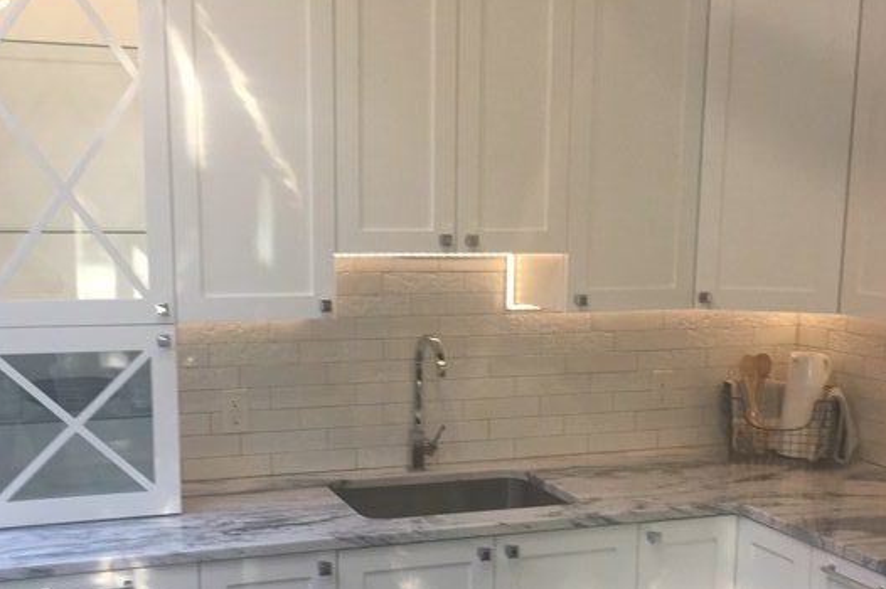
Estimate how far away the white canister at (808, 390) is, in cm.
334.4
